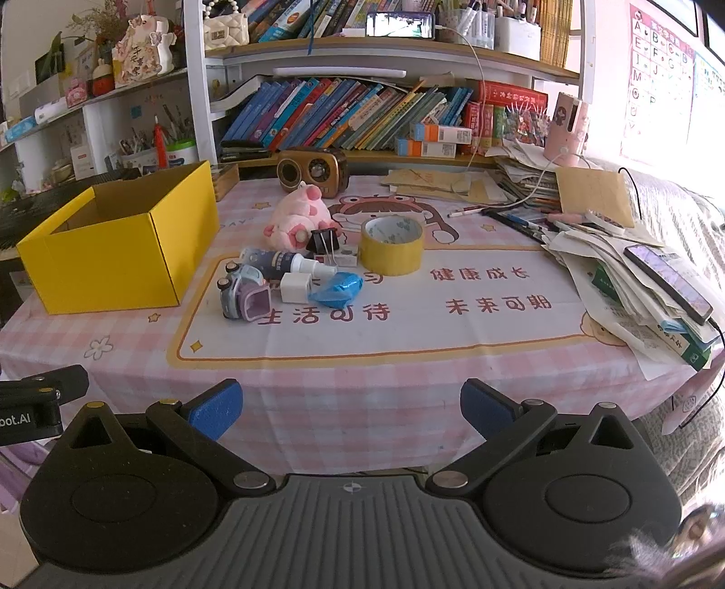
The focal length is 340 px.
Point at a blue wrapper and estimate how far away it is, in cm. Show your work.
Position in the image: (343, 287)
Edges: (323, 304), (359, 275)
Size in pixels = √((359 − 323)² + (304 − 275)²) = 46 px
Real size ≈ 4.7 cm
Distance from the camera = focal length × real size ÷ size in pixels = 340 × 4.7 ÷ 46 = 34.7 cm
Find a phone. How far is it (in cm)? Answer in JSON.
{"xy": [413, 25], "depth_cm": 53.5}
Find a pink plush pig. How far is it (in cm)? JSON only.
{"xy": [303, 211], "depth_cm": 40.1}
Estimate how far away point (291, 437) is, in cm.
29.6
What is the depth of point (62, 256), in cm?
28.7
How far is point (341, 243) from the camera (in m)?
0.461
